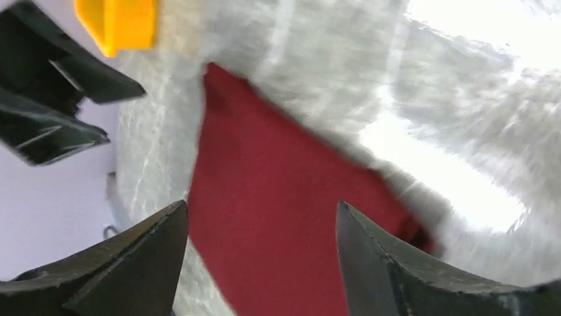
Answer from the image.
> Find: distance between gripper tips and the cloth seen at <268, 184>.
13.9 cm
